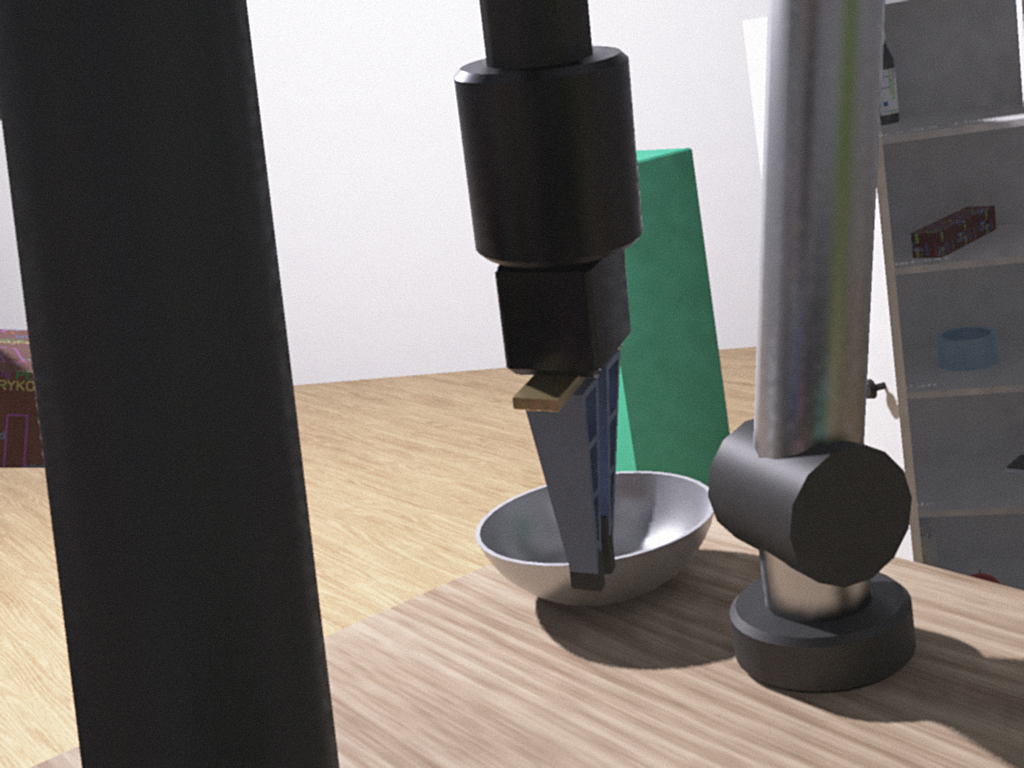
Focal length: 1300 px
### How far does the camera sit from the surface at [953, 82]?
It's about 6.8 feet away.

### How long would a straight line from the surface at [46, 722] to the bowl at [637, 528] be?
Looks like 5.5 feet.

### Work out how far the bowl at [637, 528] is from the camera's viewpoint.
Maybe 3.2 feet.

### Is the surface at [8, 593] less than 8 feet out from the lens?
No

